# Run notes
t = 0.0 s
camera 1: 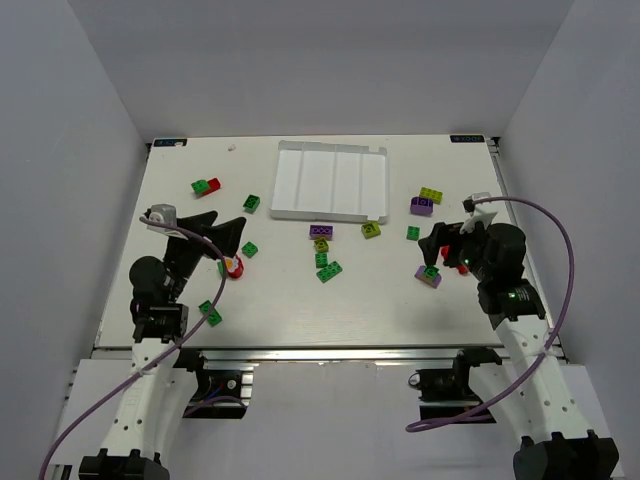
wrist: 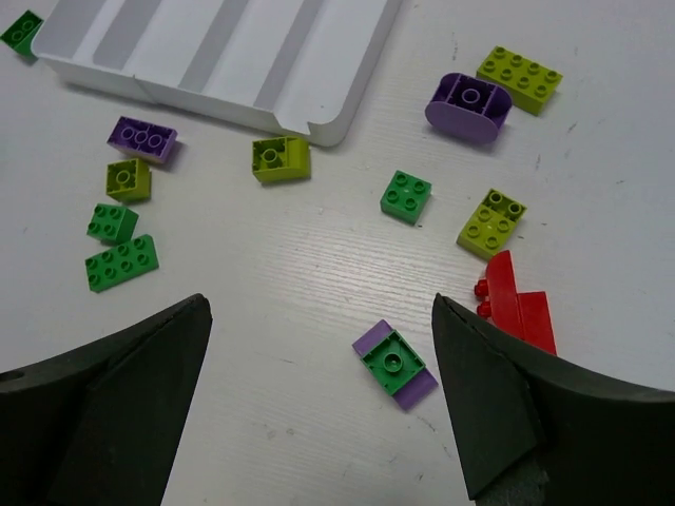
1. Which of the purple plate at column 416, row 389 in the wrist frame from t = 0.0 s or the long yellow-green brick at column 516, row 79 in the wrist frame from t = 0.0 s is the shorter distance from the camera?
purple plate
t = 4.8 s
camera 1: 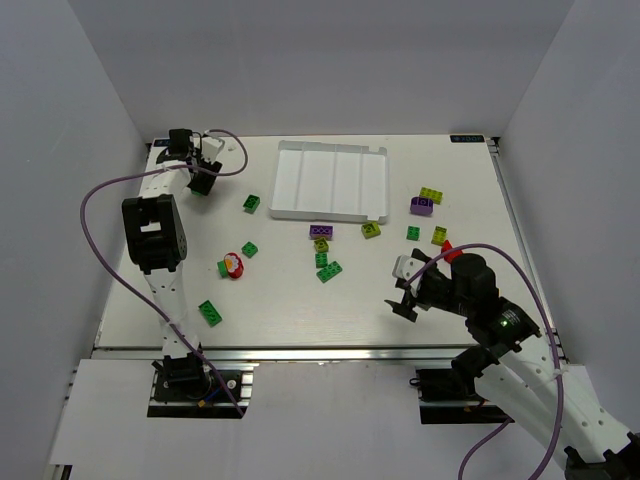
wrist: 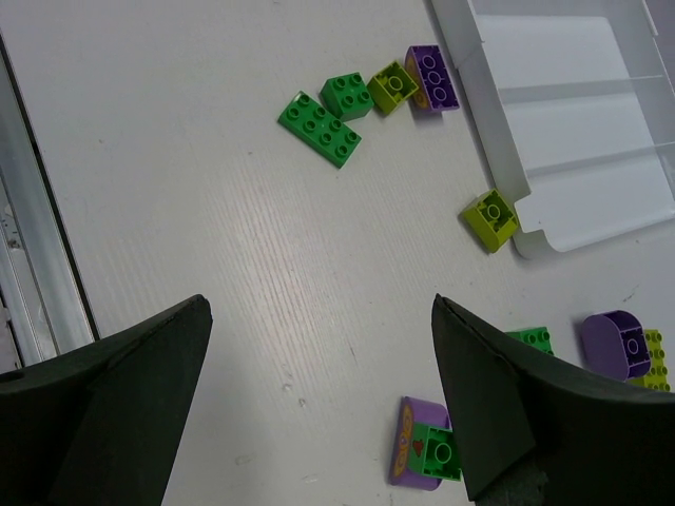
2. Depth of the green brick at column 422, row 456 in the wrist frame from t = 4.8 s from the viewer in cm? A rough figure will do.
28
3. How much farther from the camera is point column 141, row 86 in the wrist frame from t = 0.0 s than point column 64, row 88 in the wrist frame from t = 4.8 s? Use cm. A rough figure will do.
11
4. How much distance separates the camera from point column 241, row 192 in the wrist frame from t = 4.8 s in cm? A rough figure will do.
31
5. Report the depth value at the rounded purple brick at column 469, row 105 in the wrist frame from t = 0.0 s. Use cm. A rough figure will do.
33
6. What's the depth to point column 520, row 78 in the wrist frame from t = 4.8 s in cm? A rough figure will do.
43
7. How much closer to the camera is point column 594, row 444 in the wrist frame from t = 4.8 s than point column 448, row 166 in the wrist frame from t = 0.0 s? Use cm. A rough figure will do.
30
